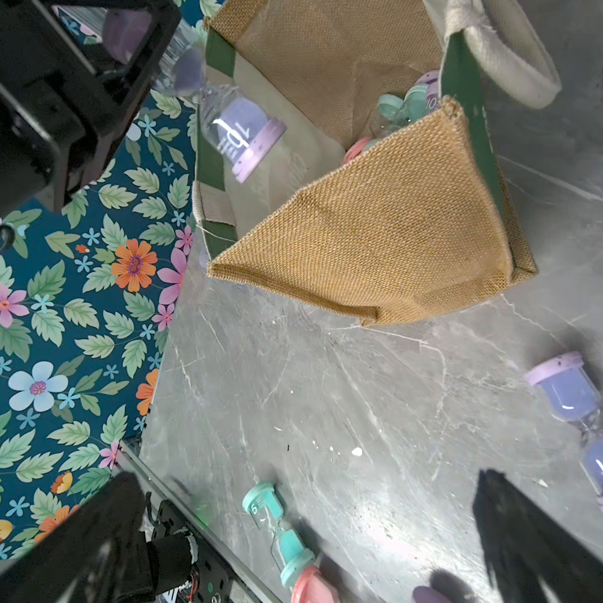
The fingertips would draw even with the canvas bag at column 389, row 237 after a forward move of 0.170 meters.
I need to move sideways to line up with the canvas bag, and the move is 0.063 meters to the right.
The up/down offset of the canvas bag from the tool axis, in the gripper's own frame, is 0.016 meters up.
